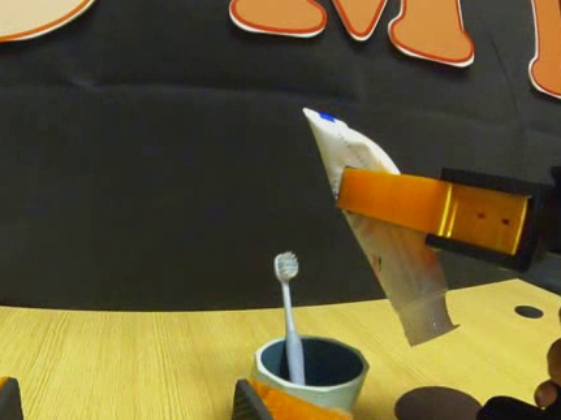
distant one of pixel (x=314, y=26), pixel (x=64, y=405): pixel (x=314, y=26)
camera-to-pixel (x=448, y=337) distance: 53.6 centimeters
est. distance pixel (x=107, y=364) to pixel (x=448, y=337): 45.1 centimeters
proximity winner pixel (x=324, y=210) vs pixel (x=410, y=410): pixel (x=410, y=410)
pixel (x=18, y=289) camera distance: 47.2 centimeters
